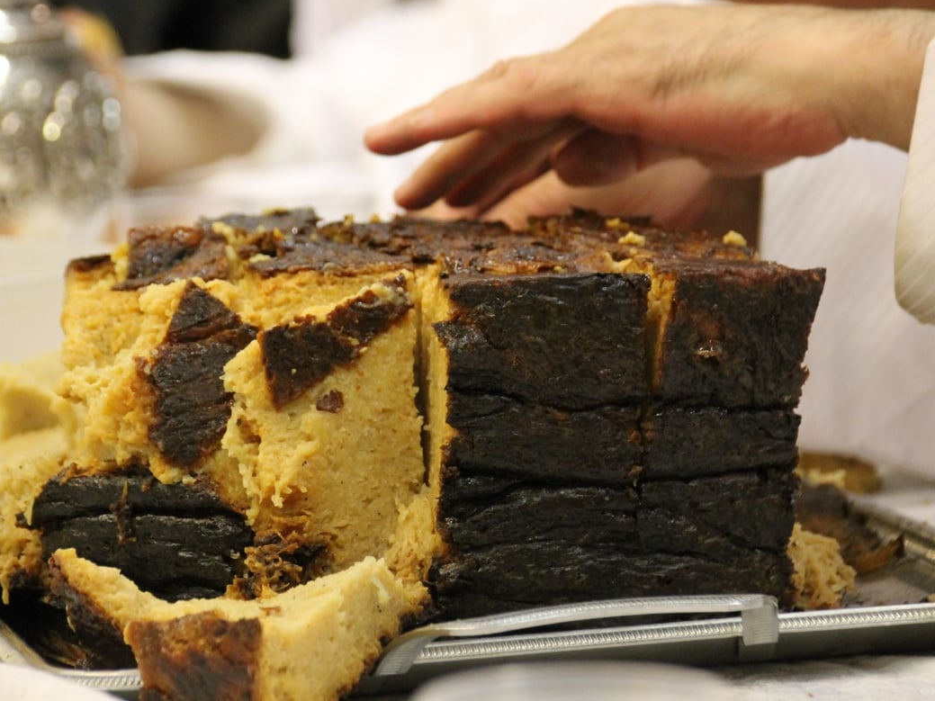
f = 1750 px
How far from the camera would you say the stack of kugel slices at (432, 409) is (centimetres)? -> 61 cm.
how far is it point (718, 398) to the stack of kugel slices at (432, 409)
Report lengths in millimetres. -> 98 mm.
